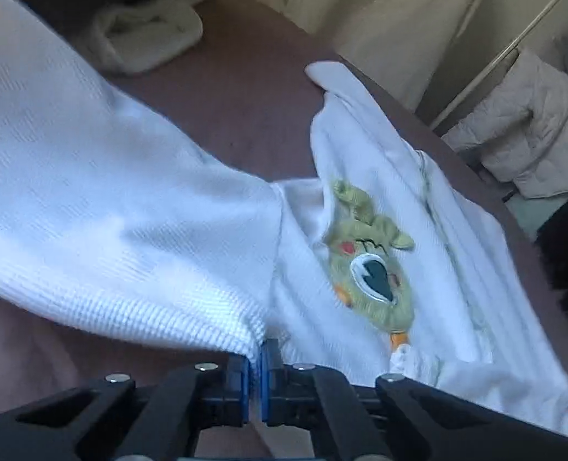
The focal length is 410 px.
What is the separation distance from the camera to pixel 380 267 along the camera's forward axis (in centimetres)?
31.5

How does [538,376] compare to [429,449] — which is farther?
[538,376]

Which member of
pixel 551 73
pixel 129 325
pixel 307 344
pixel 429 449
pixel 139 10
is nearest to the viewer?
pixel 429 449

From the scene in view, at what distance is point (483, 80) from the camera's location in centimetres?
116.3

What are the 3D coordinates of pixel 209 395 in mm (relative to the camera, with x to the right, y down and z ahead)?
(-19, 42, 97)

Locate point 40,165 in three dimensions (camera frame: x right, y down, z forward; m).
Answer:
(-0.114, -0.033, 0.169)

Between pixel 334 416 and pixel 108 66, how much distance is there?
29.8 cm

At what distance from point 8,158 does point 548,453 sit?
0.217 m

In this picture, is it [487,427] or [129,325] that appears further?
[129,325]

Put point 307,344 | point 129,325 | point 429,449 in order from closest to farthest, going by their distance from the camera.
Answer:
point 429,449 < point 129,325 < point 307,344

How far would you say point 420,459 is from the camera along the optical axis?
65 mm

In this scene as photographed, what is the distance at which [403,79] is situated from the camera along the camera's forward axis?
3.362 feet

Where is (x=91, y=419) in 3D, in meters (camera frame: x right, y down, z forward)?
(-0.038, 0.037, 0.069)

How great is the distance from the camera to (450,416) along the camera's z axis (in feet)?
0.259

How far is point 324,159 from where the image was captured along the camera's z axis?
14.29 inches

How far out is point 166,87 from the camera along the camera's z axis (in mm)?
302

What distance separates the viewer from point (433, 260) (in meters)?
0.348

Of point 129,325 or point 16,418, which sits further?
point 129,325

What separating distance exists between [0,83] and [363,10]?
99.4cm

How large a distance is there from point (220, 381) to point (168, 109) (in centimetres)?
23.0

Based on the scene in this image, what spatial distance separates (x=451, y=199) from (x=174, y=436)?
17.95 inches

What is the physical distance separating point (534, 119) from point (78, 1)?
1289 mm

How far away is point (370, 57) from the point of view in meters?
0.993
